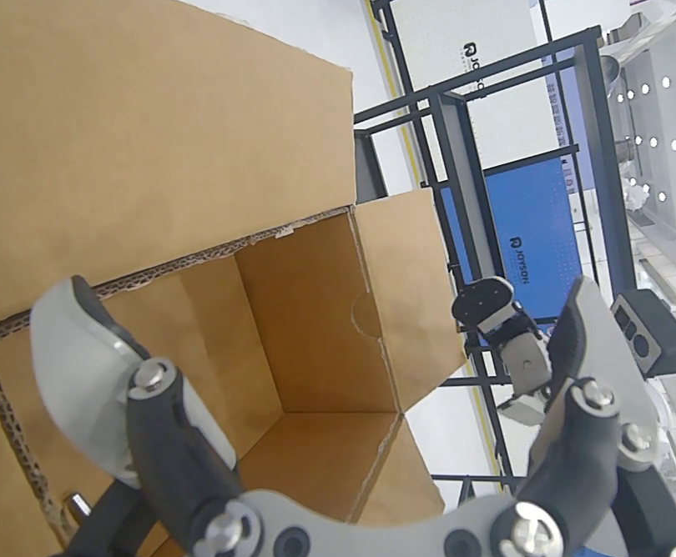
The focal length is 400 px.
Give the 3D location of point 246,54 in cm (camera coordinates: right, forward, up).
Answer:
(-5.1, 22.1, 12.4)

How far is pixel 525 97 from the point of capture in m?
2.602

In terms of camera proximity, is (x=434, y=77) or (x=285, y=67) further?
(x=434, y=77)

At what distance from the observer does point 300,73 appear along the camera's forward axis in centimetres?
26.8

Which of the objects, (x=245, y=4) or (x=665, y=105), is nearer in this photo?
(x=245, y=4)

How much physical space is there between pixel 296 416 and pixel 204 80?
37.8 centimetres

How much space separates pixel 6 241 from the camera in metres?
0.129

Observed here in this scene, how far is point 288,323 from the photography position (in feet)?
1.479

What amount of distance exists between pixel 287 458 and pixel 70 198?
12.80 inches

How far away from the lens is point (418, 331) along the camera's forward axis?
44.0 cm

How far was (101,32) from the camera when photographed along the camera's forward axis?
15.0cm

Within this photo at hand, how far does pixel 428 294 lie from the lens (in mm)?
449

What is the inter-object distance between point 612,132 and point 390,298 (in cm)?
70.3

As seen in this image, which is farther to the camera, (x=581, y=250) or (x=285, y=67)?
(x=581, y=250)

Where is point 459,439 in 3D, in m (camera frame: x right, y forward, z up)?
(0.895, 2.895, -1.190)

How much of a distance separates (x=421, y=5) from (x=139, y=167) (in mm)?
3218

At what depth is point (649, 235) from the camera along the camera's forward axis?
16.987ft

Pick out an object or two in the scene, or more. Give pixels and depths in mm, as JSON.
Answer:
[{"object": "box", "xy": [118, 136], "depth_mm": 161}]
